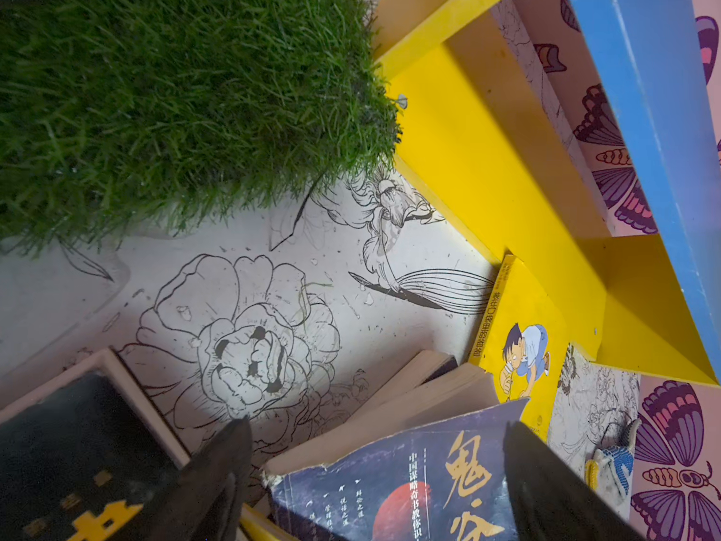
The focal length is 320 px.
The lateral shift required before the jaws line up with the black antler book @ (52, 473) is 8.8 centimeters left.
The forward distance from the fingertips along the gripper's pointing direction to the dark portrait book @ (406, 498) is 4.0 centimeters.
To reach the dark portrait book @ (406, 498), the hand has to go right.
